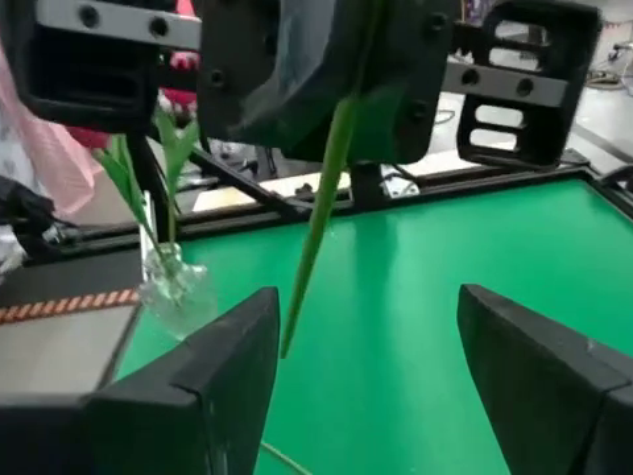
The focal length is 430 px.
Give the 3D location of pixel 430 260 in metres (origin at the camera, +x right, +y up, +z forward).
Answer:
(0.164, -0.033, 0.611)

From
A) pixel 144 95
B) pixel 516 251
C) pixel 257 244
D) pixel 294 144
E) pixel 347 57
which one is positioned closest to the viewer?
pixel 347 57

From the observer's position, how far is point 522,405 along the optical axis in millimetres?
77

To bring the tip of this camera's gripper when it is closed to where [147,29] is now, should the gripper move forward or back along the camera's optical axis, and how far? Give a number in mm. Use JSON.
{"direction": "forward", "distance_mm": 25}

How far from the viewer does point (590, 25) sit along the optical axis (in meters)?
0.142

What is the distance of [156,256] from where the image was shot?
1.642ft

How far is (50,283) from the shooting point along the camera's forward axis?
28.87 inches

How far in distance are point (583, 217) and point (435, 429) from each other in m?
0.430

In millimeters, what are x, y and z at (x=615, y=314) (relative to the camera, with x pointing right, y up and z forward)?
(338, -87, 473)

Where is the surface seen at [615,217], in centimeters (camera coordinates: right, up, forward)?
(44.4, 3.1, 62.0)

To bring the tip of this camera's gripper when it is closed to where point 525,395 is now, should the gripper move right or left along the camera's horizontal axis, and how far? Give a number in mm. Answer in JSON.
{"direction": "right", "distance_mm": 25}

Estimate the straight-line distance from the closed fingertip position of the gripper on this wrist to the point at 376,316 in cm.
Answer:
44.0

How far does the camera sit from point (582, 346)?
0.071m

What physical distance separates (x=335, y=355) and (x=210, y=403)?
44.9 cm

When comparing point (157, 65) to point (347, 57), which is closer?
point (347, 57)

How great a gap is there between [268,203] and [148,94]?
603 millimetres

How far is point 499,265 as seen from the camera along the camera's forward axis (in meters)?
0.574

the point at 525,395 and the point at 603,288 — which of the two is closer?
the point at 525,395

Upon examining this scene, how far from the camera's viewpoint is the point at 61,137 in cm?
284.4

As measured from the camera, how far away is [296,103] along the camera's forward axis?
0.104 m

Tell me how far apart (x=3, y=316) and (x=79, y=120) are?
2.418m

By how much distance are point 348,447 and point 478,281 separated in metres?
0.279

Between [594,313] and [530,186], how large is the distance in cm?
31.2

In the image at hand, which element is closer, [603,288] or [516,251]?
[603,288]

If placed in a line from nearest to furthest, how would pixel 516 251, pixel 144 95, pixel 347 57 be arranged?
pixel 347 57 < pixel 144 95 < pixel 516 251

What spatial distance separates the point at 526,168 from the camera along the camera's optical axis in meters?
0.157

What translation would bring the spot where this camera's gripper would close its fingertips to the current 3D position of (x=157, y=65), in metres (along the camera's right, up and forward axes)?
(-0.065, 0.076, 0.033)
